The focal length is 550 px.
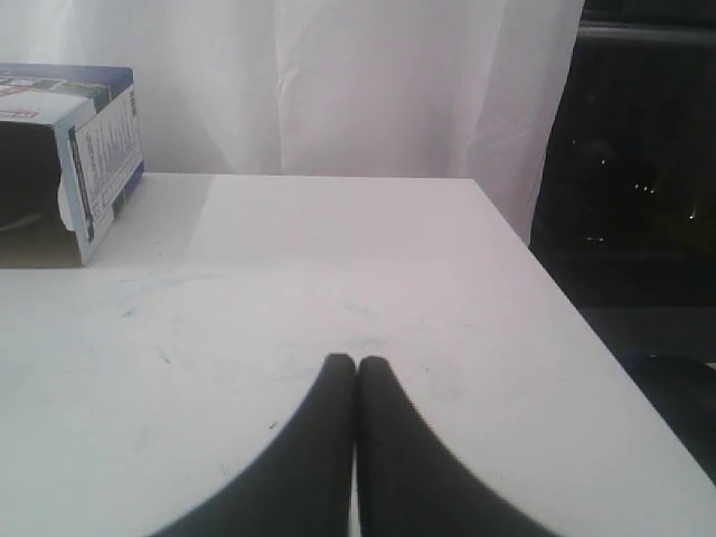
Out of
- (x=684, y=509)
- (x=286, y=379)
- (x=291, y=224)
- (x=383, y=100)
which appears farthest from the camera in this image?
(x=383, y=100)

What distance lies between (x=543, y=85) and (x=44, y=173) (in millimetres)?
667

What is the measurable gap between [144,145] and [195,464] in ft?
1.966

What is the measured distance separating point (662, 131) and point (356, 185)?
139.8 centimetres

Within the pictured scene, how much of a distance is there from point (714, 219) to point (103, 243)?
6.491 ft

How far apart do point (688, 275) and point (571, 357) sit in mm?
1640

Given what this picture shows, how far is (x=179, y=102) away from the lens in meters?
0.796

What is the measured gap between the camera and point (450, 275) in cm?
54.7

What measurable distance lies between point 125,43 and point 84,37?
2.10 inches

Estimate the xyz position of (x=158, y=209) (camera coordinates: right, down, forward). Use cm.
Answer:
(-23.4, -4.3, 65.4)

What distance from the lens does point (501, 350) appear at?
0.447 metres

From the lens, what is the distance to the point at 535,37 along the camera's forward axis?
31.12 inches

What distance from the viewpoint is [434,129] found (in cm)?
83.8

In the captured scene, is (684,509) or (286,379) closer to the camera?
(684,509)

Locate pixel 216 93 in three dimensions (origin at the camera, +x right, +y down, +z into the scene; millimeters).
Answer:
(-200, -219, 792)

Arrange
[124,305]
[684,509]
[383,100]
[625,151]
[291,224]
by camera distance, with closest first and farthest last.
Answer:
[684,509] < [124,305] < [291,224] < [383,100] < [625,151]

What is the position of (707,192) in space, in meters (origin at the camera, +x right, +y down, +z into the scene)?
(1.161, -0.177, 1.843)

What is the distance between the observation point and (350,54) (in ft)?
2.566

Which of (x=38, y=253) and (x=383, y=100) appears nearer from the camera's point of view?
(x=38, y=253)

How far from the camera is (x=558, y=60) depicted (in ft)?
2.651

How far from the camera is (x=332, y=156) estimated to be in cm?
84.6

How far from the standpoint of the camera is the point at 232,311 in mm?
478

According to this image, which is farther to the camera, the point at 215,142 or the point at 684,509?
the point at 215,142
